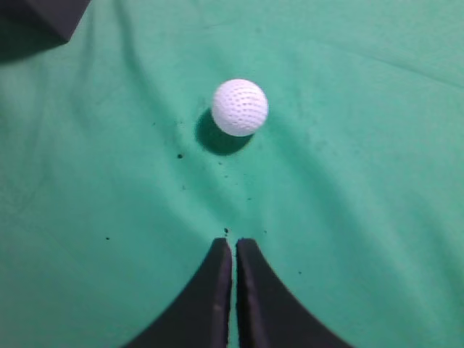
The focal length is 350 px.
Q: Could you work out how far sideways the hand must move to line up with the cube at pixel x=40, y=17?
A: Left: 13.3 cm.
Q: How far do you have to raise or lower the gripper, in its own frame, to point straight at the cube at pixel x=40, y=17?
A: Up: 6.0 cm.
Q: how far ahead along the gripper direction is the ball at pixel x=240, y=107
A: 13.3 cm.
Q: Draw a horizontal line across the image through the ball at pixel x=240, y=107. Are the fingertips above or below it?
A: Below.
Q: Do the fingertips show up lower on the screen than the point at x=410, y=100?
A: Yes.
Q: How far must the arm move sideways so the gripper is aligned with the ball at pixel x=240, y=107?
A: Right: 0.9 cm.
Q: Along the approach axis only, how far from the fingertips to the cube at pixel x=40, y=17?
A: 18.4 cm.
